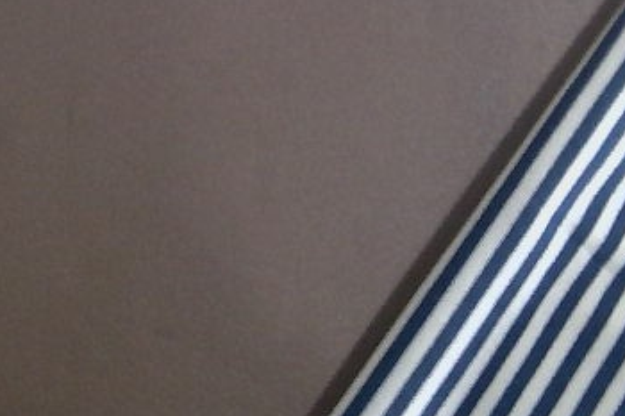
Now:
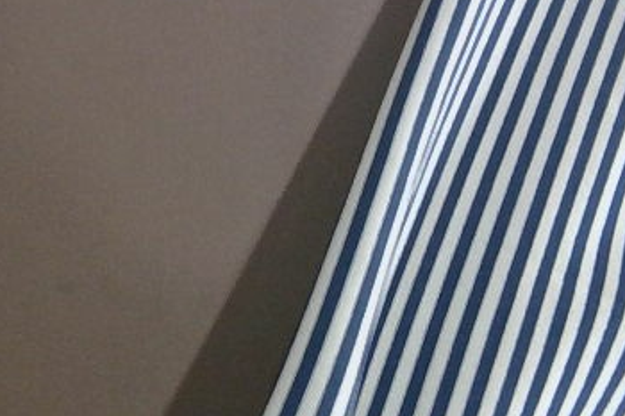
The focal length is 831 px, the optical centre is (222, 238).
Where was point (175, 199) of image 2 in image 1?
[303, 243]
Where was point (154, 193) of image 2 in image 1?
[279, 234]
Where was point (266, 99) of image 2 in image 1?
[424, 140]
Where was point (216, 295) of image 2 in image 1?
[337, 363]
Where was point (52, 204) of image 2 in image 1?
[161, 231]
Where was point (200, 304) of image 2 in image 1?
[317, 371]
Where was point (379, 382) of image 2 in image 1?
out of view
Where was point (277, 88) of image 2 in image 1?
[438, 129]
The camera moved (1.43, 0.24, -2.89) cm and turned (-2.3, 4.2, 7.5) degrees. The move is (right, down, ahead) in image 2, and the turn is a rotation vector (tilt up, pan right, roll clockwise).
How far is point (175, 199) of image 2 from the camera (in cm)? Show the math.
Match in image 1: (303, 243)
Lens distortion: small
Without the rotation = (303, 243) rotated by (2.3, -4.2, -7.5) degrees = (240, 203)
Shift in x = 240 - 175 = 65 px
Pixels from centre = 240 - 222 = 18 px
Depth = (focal length * move right - pixels from centre * move ahead) / shift = (831 * 1.43 - 18 * (-2.89)) / 65 = (1188.33 - (-52.02)) / 65 = 1240.35 / 65 = 19.1 cm
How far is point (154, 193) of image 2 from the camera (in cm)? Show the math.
Match in image 1: (279, 234)
Lens distortion: small
Without the rotation = (279, 234) rotated by (2.3, -4.2, -7.5) degrees = (215, 197)
Shift in x = 215 - 154 = 61 px
Pixels from centre = 215 - 222 = -7 px
Depth = (focal length * move right - pixels from centre * move ahead) / shift = (831 * 1.43 - (-7) * (-2.89)) / 61 = (1188.33 - 20.23) / 61 = 1168.1 / 61 = 19.1 cm
